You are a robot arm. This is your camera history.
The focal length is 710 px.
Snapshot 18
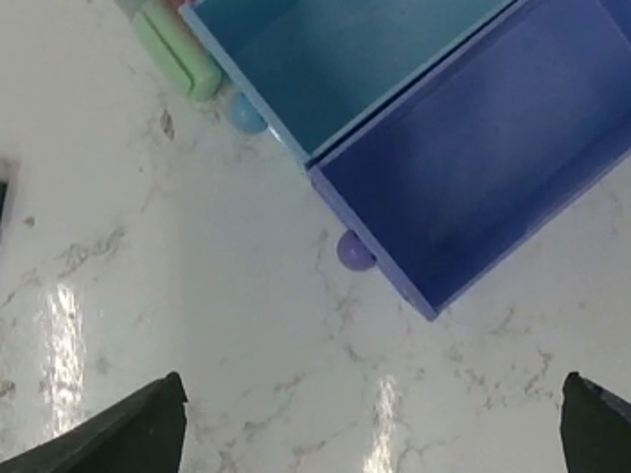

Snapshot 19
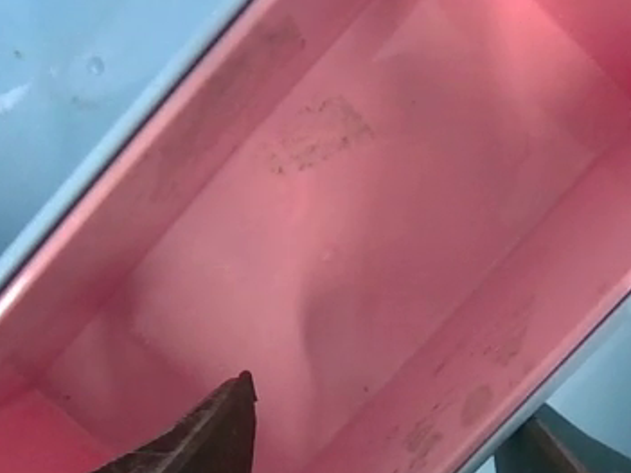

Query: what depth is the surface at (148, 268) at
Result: Around 17.4 centimetres
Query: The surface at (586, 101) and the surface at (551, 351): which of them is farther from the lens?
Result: The surface at (586, 101)
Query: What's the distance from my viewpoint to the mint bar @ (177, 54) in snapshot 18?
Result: Around 33.6 centimetres
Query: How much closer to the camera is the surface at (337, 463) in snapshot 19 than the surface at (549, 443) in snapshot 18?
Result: 17.7 centimetres
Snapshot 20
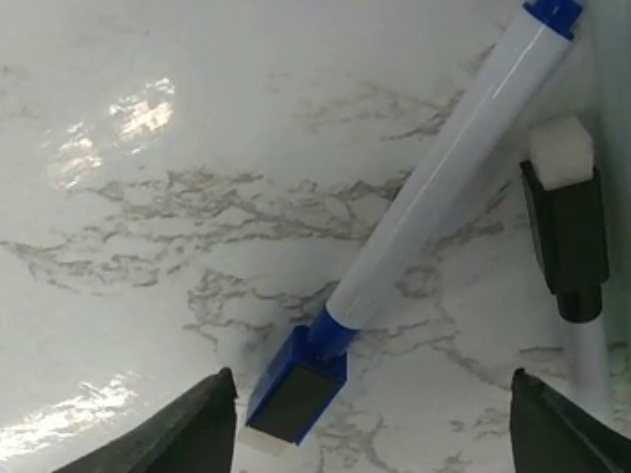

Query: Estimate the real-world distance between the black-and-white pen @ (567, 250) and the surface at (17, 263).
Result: Around 10.7 centimetres
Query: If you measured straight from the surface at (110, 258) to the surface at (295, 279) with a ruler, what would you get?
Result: Around 3.7 centimetres
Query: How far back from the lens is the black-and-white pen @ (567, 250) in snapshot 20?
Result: Around 12.4 centimetres
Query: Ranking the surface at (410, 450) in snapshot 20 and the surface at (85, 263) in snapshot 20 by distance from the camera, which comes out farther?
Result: The surface at (410, 450) in snapshot 20
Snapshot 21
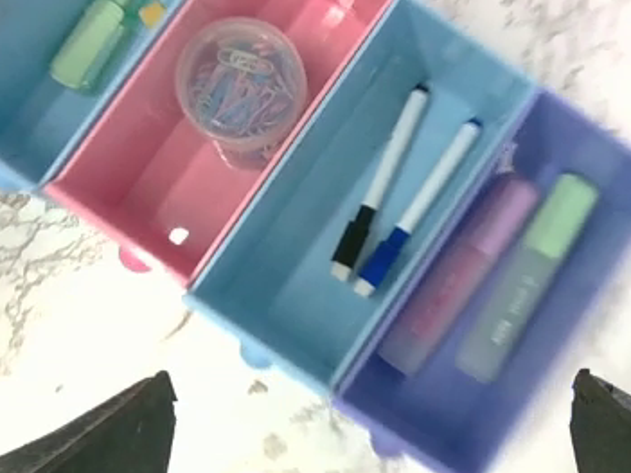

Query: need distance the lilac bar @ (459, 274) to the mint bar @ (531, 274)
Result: Around 3.7 centimetres
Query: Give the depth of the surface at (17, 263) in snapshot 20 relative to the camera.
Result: Around 14.6 centimetres
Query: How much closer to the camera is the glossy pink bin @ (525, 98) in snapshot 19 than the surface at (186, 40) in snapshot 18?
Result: 17.0 centimetres
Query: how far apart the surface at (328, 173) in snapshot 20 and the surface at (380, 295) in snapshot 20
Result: Around 2.9 centimetres
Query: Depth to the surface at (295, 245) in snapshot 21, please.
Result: Around 37.5 centimetres
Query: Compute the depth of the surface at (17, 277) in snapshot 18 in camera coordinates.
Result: Around 35.1 centimetres
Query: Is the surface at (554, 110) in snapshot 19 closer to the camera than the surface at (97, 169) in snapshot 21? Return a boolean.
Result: True
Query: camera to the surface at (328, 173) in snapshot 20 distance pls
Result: Around 13.3 centimetres
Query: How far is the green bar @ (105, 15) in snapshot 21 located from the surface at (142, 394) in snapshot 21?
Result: Around 29.3 centimetres
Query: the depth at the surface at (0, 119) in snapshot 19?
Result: Around 18.1 centimetres
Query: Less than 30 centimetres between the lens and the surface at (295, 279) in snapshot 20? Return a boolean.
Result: True
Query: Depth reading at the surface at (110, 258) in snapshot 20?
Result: Around 14.5 centimetres
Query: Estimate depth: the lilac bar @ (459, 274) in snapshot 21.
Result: Around 35.4 centimetres
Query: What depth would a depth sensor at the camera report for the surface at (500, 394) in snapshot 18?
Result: Around 33.7 centimetres
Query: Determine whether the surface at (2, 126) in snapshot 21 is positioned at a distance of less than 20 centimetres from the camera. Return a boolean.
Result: False
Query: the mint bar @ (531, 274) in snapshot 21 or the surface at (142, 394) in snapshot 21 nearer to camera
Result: The surface at (142, 394) in snapshot 21
